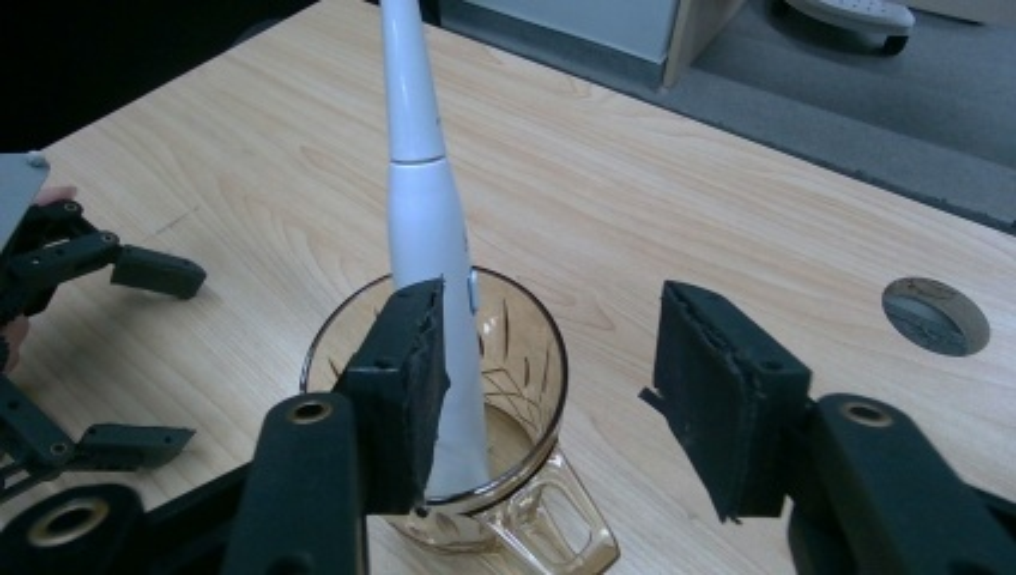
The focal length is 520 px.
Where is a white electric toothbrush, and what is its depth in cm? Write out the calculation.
Location: (420, 204)
Endpoints: (391, 252), (466, 240)
Apparent size = sqrt((466 - 391)**2 + (252 - 240)**2) = 76 px
Physical size ~ 2.1 cm
Distance = focal length * physical size / apparent size = 520 * 2.1 / 76 = 14.4 cm
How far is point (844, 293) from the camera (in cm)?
28.3
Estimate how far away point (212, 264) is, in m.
0.306
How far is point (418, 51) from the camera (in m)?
0.132
